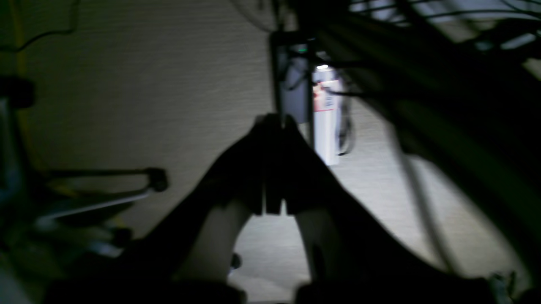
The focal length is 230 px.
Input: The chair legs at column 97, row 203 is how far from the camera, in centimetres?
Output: The chair legs at column 97, row 203 sits about 67.3 cm away.
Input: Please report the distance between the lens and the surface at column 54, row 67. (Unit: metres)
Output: Maybe 0.602 m.
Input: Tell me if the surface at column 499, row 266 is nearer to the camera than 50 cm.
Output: No
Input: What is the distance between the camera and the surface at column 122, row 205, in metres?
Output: I'd say 0.903 m.
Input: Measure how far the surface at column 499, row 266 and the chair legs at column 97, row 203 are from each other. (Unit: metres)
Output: My estimate is 1.813 m.
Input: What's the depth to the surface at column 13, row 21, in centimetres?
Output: I'd say 54.0 cm.
